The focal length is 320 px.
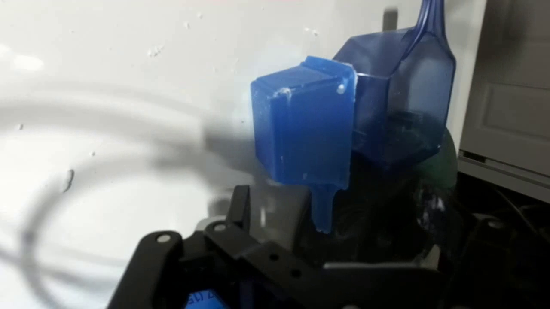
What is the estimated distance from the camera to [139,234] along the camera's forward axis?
0.20 meters

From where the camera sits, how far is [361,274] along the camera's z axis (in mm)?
93

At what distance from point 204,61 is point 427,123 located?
158mm

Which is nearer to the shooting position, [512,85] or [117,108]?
[117,108]

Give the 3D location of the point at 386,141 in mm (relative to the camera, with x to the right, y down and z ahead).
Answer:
(72, -10, 208)

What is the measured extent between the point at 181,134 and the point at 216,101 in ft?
0.10

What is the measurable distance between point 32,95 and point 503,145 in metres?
1.60

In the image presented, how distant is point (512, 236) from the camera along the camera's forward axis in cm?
10.7

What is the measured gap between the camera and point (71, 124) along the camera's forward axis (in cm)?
16.1

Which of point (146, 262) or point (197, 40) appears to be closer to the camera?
point (146, 262)

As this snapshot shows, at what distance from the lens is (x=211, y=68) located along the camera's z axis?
0.622 feet

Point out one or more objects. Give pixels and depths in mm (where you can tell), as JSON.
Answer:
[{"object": "blue cup", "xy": [311, 133], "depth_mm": 177}, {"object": "darker see-through blue scoop", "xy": [408, 85]}]

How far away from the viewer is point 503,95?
1265 millimetres

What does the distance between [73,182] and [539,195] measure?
1.61 meters

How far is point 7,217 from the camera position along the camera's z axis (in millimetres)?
159

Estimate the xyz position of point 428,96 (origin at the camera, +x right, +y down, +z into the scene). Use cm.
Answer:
(10.1, -4.0, 21.1)

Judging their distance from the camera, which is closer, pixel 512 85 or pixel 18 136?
pixel 18 136

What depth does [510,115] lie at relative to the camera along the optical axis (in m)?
1.27
